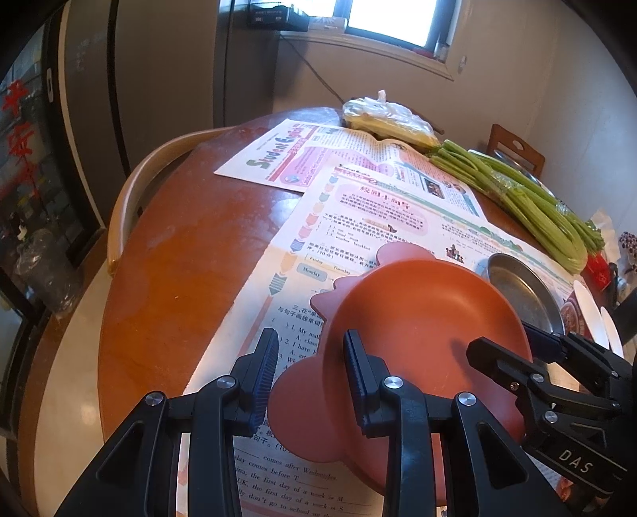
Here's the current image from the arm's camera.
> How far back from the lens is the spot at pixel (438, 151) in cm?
40.0 centimeters
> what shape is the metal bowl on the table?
round
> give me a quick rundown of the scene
A wooden table has printed paper sheets spread on it, with a reddish-orange dish, a metal bowl, green stalks and something in a clear plastic bag on top. Black gripper jaws come in from the bottom and right edges. A window and pale walls are in the background.
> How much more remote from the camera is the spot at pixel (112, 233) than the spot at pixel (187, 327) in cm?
9.6 centimeters
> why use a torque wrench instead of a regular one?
It lets you tighten a fastener to a set torque so you don't over- or under-tighten it.
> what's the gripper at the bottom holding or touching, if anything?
The jaws are in front of and over the reddish-orange dish, but I can't tell if they're touching it.
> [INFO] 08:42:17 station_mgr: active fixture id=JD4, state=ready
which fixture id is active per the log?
JD4
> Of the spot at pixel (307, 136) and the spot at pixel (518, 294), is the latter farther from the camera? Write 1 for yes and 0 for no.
0
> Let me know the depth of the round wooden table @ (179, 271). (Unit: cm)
16.6 centimeters
